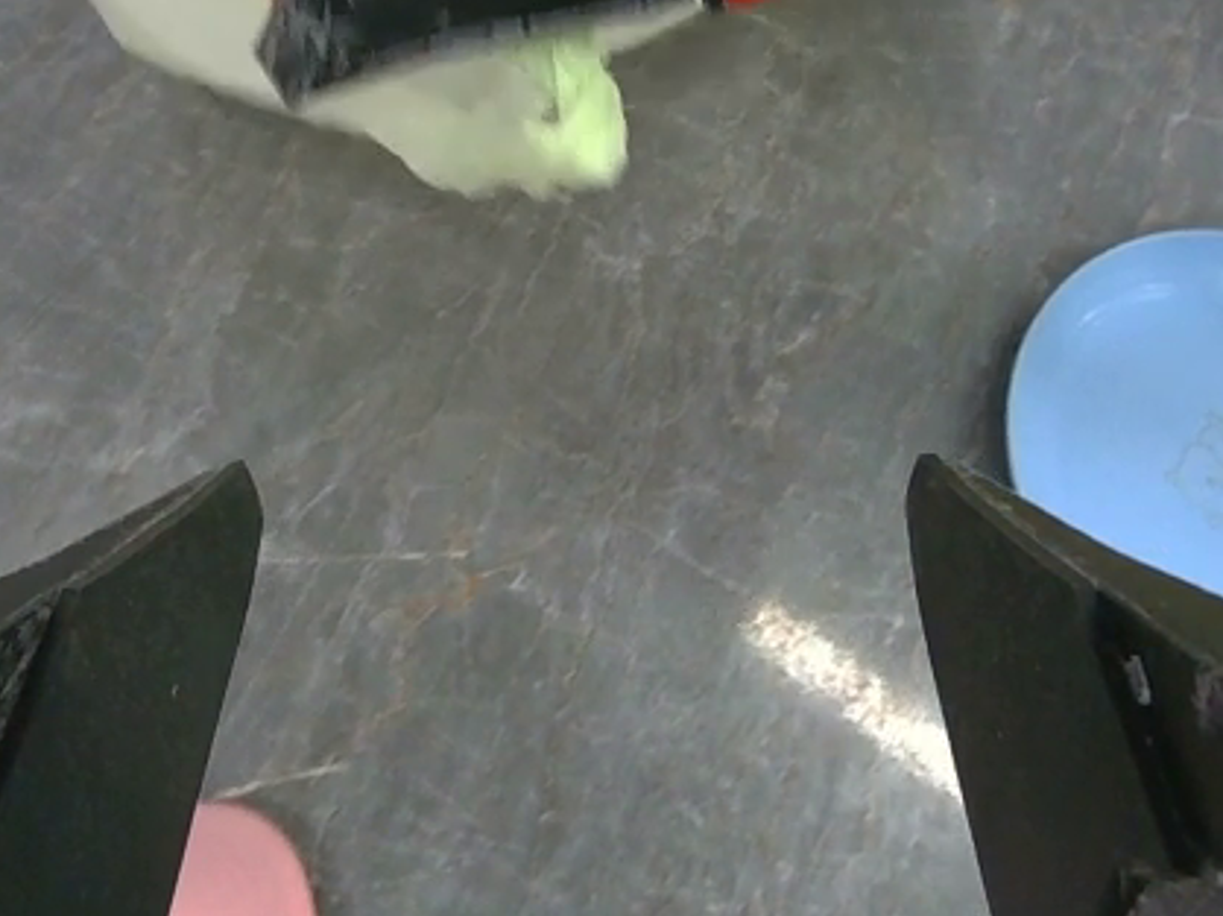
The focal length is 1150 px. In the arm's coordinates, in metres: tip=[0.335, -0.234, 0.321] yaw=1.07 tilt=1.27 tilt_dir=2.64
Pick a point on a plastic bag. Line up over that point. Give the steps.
Plastic bag: pixel (519, 127)
Going straight down, the gripper lands at: (574, 709)
Gap right in the image ~ -0.012 m
Gap up in the image ~ 0.081 m
Image right, in the arm's axes = (cos(yaw), sin(yaw)) = (cos(1.07), sin(1.07)) = (0.480, 0.877)
Image up, in the arm's axes = (-sin(yaw), cos(yaw)) = (-0.877, 0.480)
Move = gap right * image right + gap up * image up = -0.012 * (0.480, 0.877) + 0.081 * (-0.877, 0.480) = (-0.077, 0.028) m
New position = tip + move = (0.335, -0.234) + (-0.077, 0.028) = (0.258, -0.206) m
Distance to move = sqrt((-0.077)**2 + 0.028**2) = 0.082 m
Already lined up (within 0.02 m)? 0.082 >= 0.02, so no
